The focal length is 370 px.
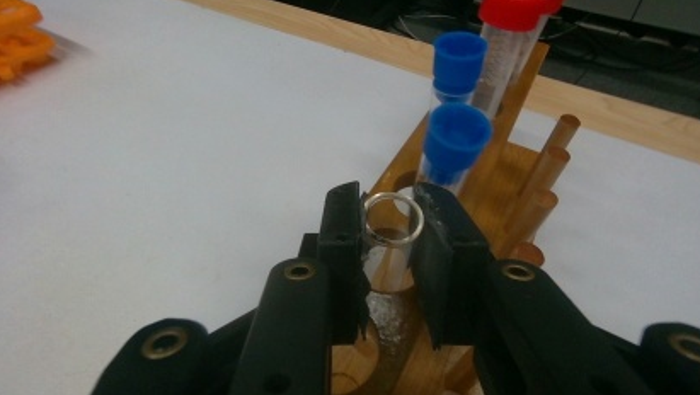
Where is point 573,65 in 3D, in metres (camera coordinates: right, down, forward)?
(0.933, -0.552, 1.532)

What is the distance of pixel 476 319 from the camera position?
0.076 meters

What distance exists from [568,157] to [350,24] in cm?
35.9

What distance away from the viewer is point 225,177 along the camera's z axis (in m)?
0.251

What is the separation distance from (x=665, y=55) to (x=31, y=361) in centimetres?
217.0

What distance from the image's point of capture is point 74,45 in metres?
0.370

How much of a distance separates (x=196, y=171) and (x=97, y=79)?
16.8 cm

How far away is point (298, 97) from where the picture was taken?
0.312 meters

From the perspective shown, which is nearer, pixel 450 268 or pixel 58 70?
pixel 450 268

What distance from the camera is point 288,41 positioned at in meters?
0.374

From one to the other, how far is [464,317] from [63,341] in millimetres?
197

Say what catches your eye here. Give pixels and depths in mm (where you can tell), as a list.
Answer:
- uncapped clear tube (392, 235)
- blue-capped tube (453, 145): 78 mm

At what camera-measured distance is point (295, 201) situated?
9.32 inches

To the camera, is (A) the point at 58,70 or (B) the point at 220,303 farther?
(A) the point at 58,70

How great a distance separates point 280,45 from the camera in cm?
37.1

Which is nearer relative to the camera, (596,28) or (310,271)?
(310,271)

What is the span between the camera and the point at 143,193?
24.1cm

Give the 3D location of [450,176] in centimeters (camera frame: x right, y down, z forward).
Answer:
(2.3, -0.5, 8.5)
